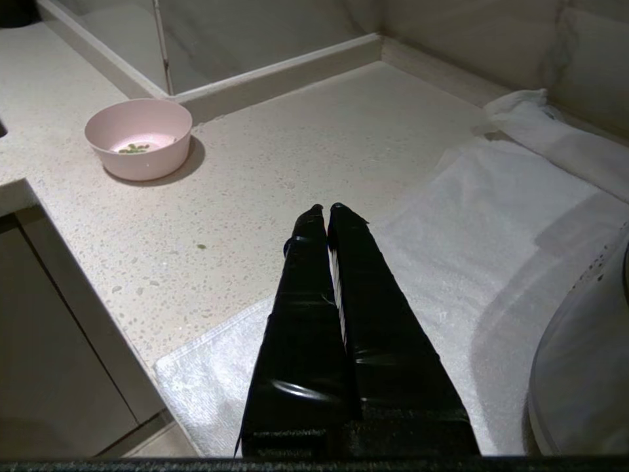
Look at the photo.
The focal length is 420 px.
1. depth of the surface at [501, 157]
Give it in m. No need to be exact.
0.52m.
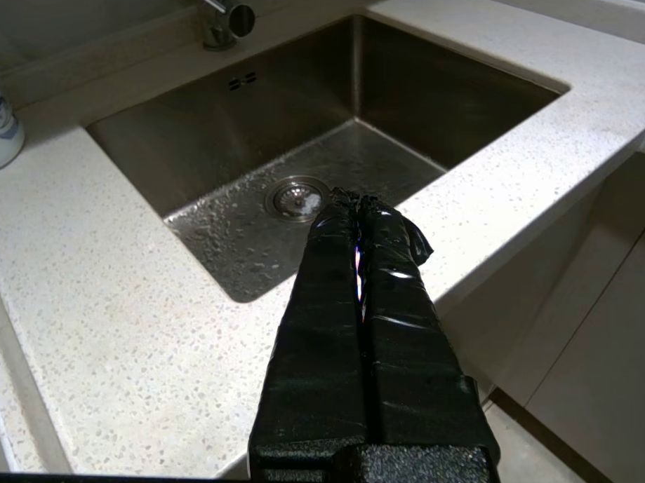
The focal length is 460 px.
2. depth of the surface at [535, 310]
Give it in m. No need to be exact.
0.81m.
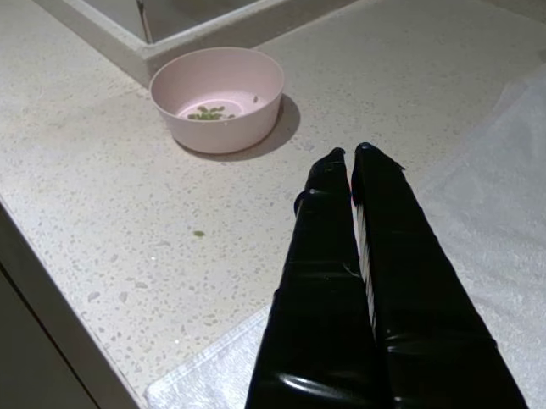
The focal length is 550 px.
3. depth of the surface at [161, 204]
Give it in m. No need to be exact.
0.45m.
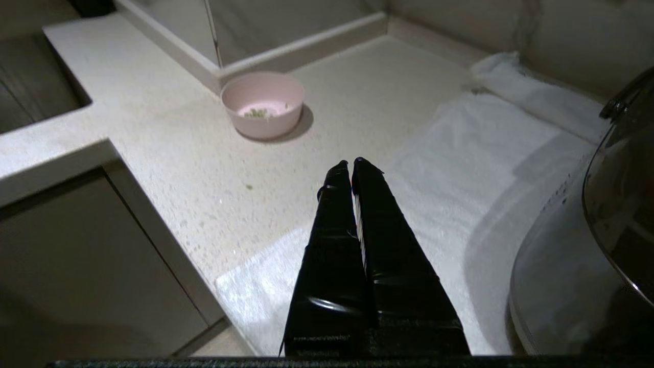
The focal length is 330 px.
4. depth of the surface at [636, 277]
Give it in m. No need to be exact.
0.16m.
